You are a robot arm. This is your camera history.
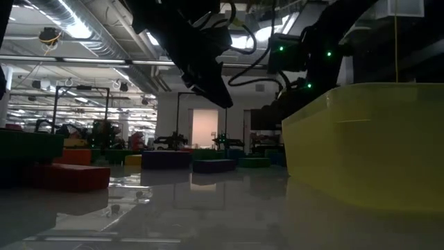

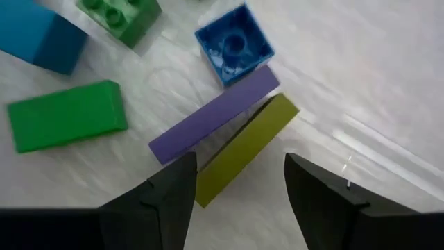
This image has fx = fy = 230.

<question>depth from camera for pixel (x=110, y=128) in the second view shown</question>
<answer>Pixel (x=110, y=128) in the second view shown sits about 13.2 cm away.</answer>
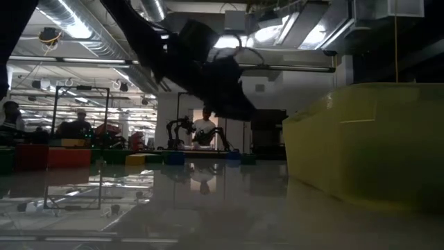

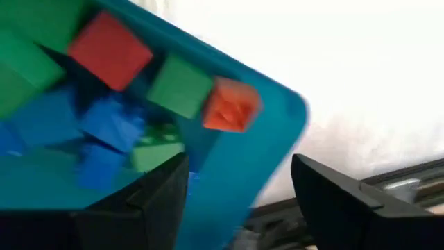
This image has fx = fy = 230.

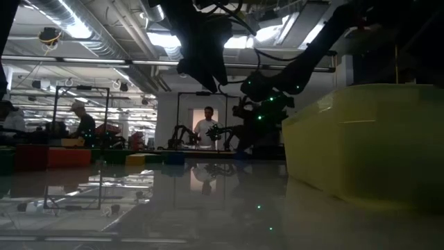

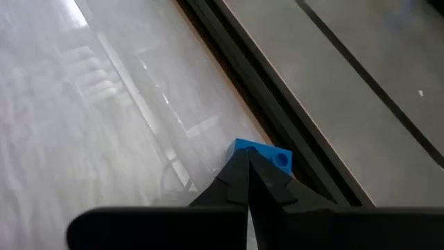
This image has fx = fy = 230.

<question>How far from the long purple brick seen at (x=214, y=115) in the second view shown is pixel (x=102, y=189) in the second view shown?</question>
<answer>Around 9.1 cm, point to point.</answer>
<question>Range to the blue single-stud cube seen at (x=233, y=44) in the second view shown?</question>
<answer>The blue single-stud cube seen at (x=233, y=44) in the second view shown sits about 12.7 cm away.</answer>
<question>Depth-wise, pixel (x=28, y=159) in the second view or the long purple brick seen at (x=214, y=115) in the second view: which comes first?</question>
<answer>The long purple brick seen at (x=214, y=115) in the second view is nearer the lens.</answer>
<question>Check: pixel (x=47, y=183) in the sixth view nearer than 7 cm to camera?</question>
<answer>No.</answer>
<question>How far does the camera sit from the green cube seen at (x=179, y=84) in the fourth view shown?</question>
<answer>Roughly 13.4 cm from the viewpoint.</answer>
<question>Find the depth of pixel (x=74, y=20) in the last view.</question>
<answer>Its depth is about 14.5 cm.</answer>
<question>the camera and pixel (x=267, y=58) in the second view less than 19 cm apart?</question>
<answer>Yes.</answer>
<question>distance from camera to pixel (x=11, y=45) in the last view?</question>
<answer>That's 13.1 cm.</answer>
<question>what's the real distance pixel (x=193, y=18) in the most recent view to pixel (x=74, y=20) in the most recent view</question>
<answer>approx 7.8 cm</answer>
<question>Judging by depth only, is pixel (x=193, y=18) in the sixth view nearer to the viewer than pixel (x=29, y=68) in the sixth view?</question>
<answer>No.</answer>
